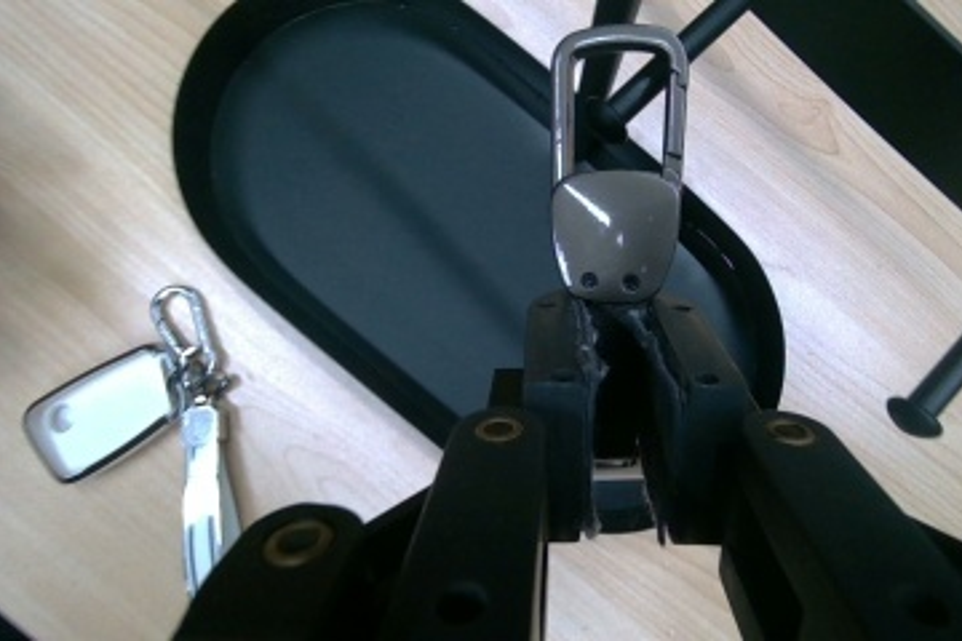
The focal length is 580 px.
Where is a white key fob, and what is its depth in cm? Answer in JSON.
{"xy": [86, 423], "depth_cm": 25.3}
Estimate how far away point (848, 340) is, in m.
0.288
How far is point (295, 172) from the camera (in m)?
0.270
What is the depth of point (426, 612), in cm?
4.8
